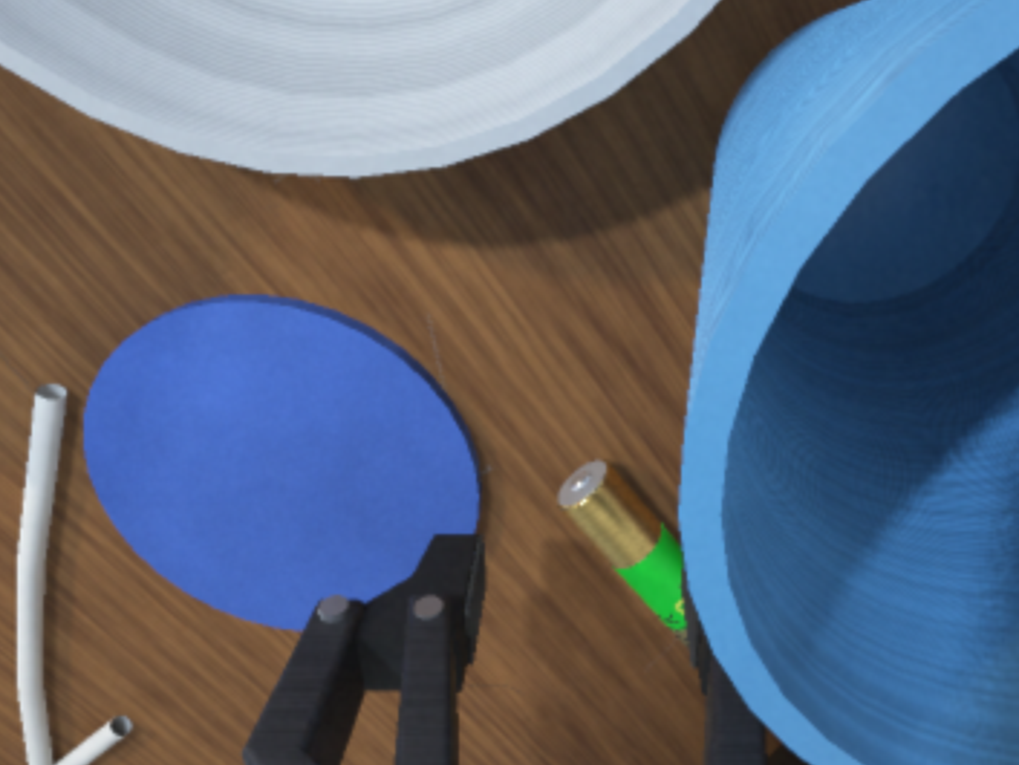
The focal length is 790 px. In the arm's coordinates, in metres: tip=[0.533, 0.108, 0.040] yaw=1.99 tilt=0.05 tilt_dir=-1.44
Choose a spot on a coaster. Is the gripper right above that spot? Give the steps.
Coaster: at (275, 454)
Where the gripper would land: (587, 511)
Gap right in the picture ≈ -0.069 m
Gap up in the picture ≈ 0.005 m
Picture right, in the arm's axes = (cos(yaw), sin(yaw)) = (cos(1.99), sin(1.99)) = (-0.407, 0.913)
Picture up, in the arm's axes = (-sin(yaw), cos(yaw)) = (-0.913, -0.407)
Move = gap right * picture right + gap up * picture up = -0.069 * (-0.407, 0.913) + 0.005 * (-0.913, -0.407) = (0.024, -0.065) m
Goal = tip + move = (0.533, 0.108) + (0.024, -0.065) = (0.557, 0.043) m
Distance to move = sqrt(0.024^2 + (-0.065)^2) = 0.069 m
Lined up (within 0.02 m)? 0.069 >= 0.02, so no
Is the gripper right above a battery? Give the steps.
Battery: at (627, 538)
Where the gripper would land: (587, 511)
Gap right in the picture ≈ 0.008 m
Gap up in the picture ≈ -0.007 m
Picture right, in the arm's axes = (cos(yaw), sin(yaw)) = (cos(1.99), sin(1.99)) = (-0.407, 0.913)
Picture up, in the arm's axes = (-sin(yaw), cos(yaw)) = (-0.913, -0.407)
Move = gap right * picture right + gap up * picture up = 0.008 * (-0.407, 0.913) + (-0.007) * (-0.913, -0.407) = (0.003, 0.010) m
Goal = tip + move = (0.533, 0.108) + (0.003, 0.010) = (0.536, 0.118) m
Distance to move = sqrt(0.003^2 + 0.010^2) = 0.010 m
Lined up (within 0.02 m)? 0.010 < 0.02, so yes
